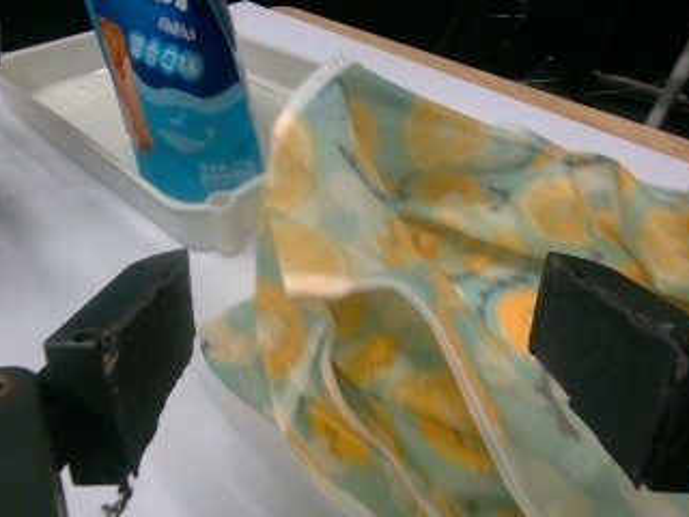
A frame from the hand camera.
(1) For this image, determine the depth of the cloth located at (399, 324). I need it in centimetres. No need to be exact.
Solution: Approximately 22 centimetres.
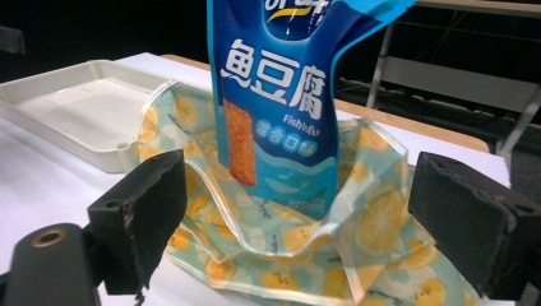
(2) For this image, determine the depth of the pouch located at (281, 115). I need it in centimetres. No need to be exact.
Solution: Approximately 23 centimetres.
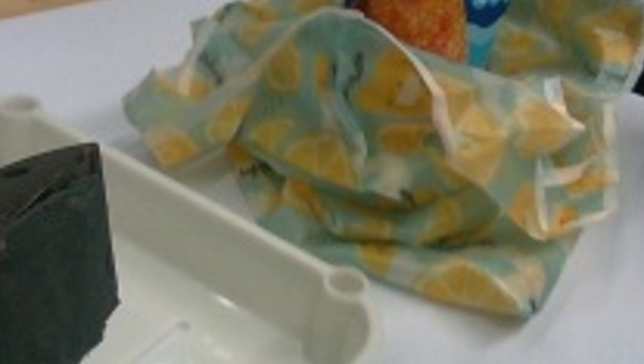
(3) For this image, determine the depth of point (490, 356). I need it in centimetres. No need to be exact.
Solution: Approximately 27 centimetres.
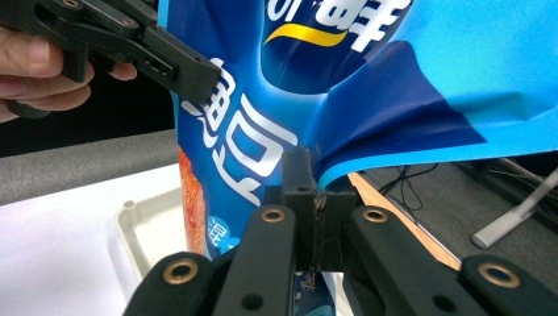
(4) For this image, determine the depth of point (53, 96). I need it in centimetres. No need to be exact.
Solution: Approximately 18 centimetres.
